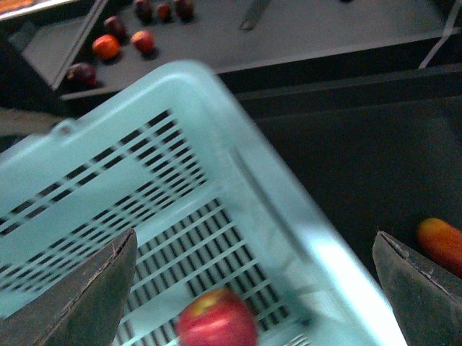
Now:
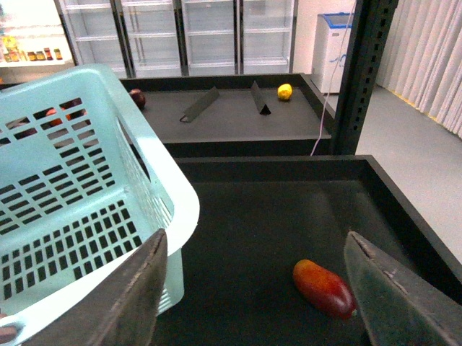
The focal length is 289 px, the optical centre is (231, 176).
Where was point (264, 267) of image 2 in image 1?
[379, 224]
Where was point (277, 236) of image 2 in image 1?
[389, 182]
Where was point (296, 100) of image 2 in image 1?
out of view
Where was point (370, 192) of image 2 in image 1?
out of view
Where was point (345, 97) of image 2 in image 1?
out of view
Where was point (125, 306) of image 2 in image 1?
on the gripper
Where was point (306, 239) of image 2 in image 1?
[426, 185]
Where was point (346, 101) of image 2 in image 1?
out of view
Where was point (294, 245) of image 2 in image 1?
[411, 193]
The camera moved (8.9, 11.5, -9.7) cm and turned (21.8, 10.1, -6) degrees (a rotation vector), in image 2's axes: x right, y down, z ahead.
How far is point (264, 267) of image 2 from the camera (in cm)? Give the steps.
Same point in image 1: (379, 224)
Lens distortion: small
With the camera's turn undone = (379, 224) rotated by (-21.8, -10.1, 6) degrees = (324, 357)
Parallax in y = 357 - 267 = 90 px
Pixels from centre = 357 - 176 = 181 px
Depth = (focal length * move down - pixels from centre * move ahead) / parallax = (289 * 11.5 - 181 * (-9.7)) / 90 = (3323.5 - (-1755.7)) / 90 = 5079.2 / 90 = 56.4 cm
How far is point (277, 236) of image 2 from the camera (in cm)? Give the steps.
Same point in image 1: (389, 182)
Lens distortion: small
With the camera's turn undone = (389, 182) rotated by (-21.8, -10.1, 6) degrees = (331, 308)
Parallax in y = 308 - 236 = 72 px
Pixels from centre = 308 - 176 = 132 px
Depth = (focal length * move down - pixels from centre * move ahead) / parallax = (289 * 11.5 - 132 * (-9.7)) / 72 = (3323.5 - (-1280.4)) / 72 = 4603.9 / 72 = 63.9 cm
